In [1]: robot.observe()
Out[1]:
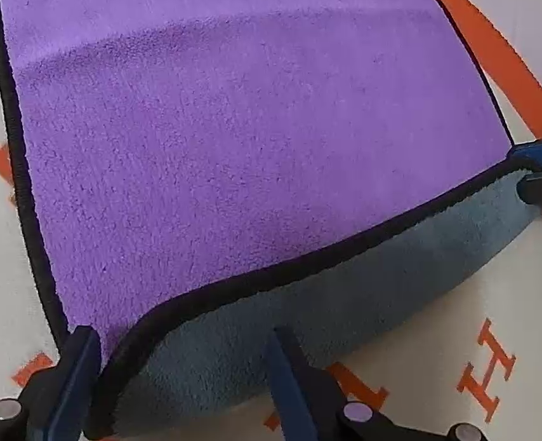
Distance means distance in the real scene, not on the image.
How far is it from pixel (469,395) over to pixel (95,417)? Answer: About 189 millimetres.
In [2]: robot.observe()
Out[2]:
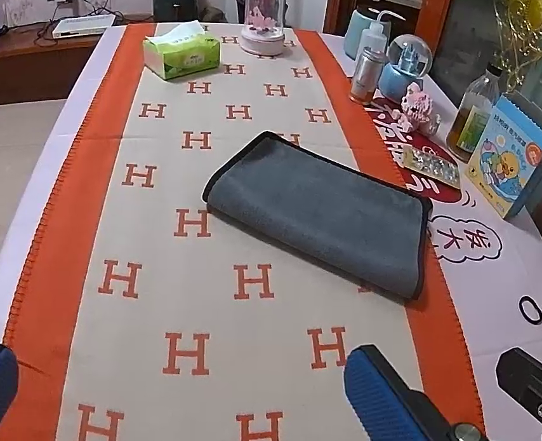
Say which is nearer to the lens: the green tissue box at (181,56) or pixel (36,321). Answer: Pixel (36,321).
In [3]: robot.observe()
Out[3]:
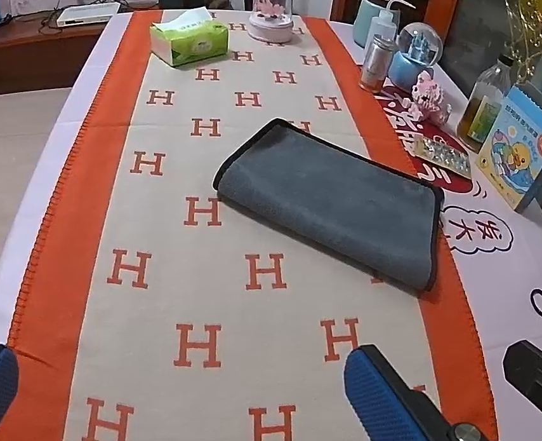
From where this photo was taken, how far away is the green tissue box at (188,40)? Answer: About 684 millimetres.
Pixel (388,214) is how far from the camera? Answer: About 507 millimetres.
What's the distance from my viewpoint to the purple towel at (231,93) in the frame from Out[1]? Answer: About 163 millimetres.
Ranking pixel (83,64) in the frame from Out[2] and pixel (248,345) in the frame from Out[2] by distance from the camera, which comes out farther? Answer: Pixel (83,64) in the frame from Out[2].
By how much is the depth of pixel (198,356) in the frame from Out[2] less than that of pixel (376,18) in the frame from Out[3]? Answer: 430 millimetres.
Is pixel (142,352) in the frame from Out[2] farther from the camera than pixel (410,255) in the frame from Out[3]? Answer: No.
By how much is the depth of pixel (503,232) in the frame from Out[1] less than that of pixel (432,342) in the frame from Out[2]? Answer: 231 millimetres.
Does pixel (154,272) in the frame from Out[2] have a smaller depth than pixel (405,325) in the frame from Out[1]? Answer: No.
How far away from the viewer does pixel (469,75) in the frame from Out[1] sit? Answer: About 234 millimetres.
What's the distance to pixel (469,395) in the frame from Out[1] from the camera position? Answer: About 182 millimetres.
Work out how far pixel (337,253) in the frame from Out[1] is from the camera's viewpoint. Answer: About 159 millimetres.
